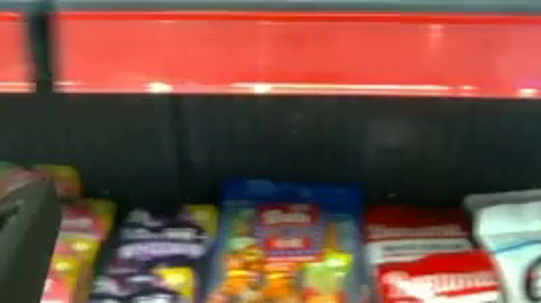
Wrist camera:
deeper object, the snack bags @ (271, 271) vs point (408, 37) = The snack bags @ (271, 271).
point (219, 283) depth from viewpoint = 66.6 centimeters.
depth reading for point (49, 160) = 79.3 centimeters.
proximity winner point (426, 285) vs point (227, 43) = Point (227, 43).
